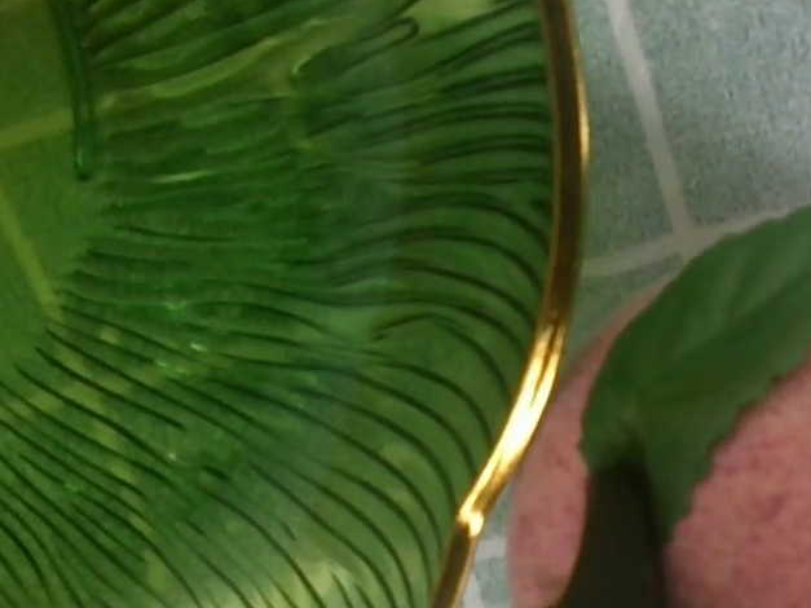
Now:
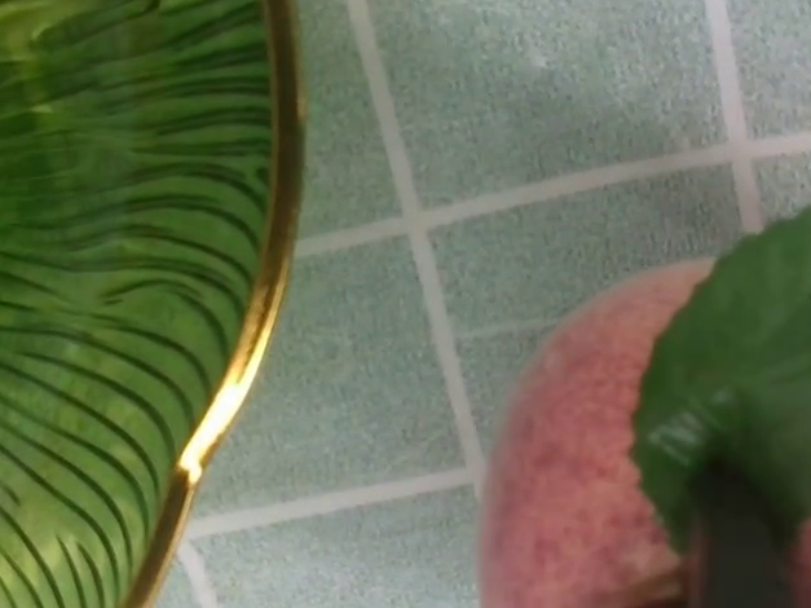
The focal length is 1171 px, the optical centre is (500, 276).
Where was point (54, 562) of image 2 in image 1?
[331, 600]
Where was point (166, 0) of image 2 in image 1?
[426, 25]
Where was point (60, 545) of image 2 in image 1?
[336, 582]
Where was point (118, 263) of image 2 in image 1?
[386, 297]
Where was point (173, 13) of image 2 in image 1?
[436, 38]
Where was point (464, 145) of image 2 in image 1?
[741, 157]
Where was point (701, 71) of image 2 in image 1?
out of view
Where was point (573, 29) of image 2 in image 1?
out of view
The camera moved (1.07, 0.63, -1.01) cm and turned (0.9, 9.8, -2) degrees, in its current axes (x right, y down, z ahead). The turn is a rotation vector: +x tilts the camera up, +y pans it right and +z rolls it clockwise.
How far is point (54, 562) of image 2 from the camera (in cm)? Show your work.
Same point in image 1: (331, 600)
Lens distortion: small
With the camera's turn undone = (331, 600) rotated by (-0.9, -9.8, 2) degrees = (106, 624)
Disparity in y = 624 - 562 = 62 px
Pixels from centre = 624 - 276 = 348 px
Depth = (focal length * move down - pixels from centre * move ahead) / disparity = (1171 * 0.63 - 348 * (-1.01)) / 62 = (737.73 - (-351.48)) / 62 = 1089.21 / 62 = 17.6 cm
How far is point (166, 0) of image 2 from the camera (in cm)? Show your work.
Same point in image 1: (426, 25)
Lens distortion: small
With the camera's turn undone = (426, 25) rotated by (-0.9, -9.8, 2) degrees = (230, 32)
Disparity in x = 230 - 166 = 64 px
Pixels from centre = 230 - 500 = -270 px
Depth = (focal length * move right - pixels from centre * move ahead) / disparity = (1171 * 1.07 - (-270) * (-1.01)) / 64 = (1252.97 - 272.7) / 64 = 980.27 / 64 = 15.3 cm
